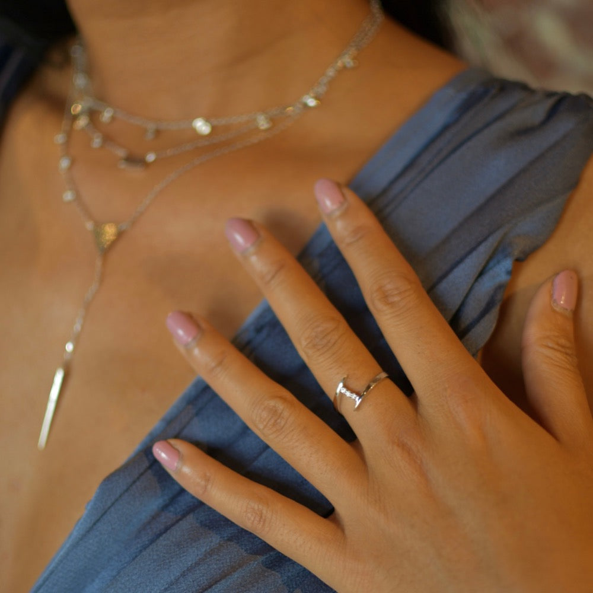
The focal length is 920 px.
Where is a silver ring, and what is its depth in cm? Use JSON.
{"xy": [354, 394], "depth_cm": 27.3}
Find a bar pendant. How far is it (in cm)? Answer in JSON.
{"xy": [51, 407], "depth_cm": 33.2}
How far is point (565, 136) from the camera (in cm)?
30.4
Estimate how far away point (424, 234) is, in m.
0.299
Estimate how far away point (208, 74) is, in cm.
36.2
